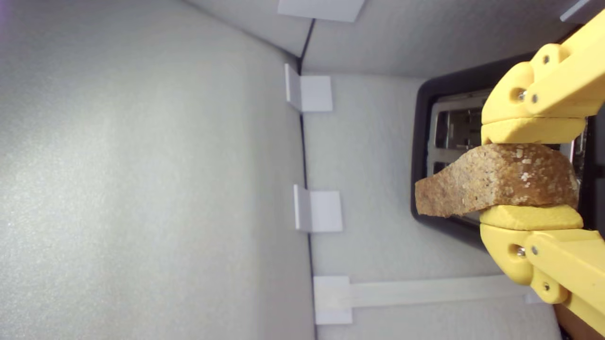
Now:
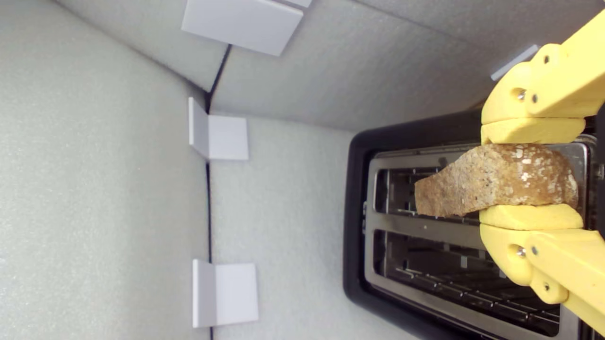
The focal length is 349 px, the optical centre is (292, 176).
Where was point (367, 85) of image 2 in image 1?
[437, 35]
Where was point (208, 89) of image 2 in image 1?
[299, 55]
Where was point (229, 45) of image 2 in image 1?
[313, 19]
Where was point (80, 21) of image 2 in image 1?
[210, 19]
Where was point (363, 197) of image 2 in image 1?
[426, 136]
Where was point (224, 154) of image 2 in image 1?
[313, 107]
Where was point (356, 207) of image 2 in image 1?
[420, 145]
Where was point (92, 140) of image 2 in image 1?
[227, 103]
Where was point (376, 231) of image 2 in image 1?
[436, 163]
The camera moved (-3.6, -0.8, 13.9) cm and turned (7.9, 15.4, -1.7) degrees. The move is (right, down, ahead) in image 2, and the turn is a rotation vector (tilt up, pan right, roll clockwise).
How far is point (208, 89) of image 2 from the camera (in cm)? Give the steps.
Match in image 1: (299, 55)
Lens distortion: small
Corrected for the turn = (299, 55) rotated by (-7.9, -15.4, 1.7) degrees = (208, 103)
Disparity in y = 103 - 89 = 14 px
Pixels from centre = 103 - 176 = -73 px
Depth = (focal length · move down - pixels from centre · move ahead) / disparity = (349 · (-0.8) - (-73) · 13.9) / 14 = (-279.2 - (-1014.7)) / 14 = 735.5 / 14 = 52.5 cm
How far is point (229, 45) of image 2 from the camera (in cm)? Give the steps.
Match in image 1: (313, 19)
Lens distortion: small
Corrected for the turn = (313, 19) rotated by (-7.9, -15.4, 1.7) degrees = (223, 71)
Disparity in y = 71 - 45 = 26 px
Pixels from centre = 71 - 176 = -105 px
Depth = (focal length · move down - pixels from centre · move ahead) / disparity = (349 · (-0.8) - (-105) · 13.9) / 26 = (-279.2 - (-1459.5)) / 26 = 1180.3 / 26 = 45.4 cm
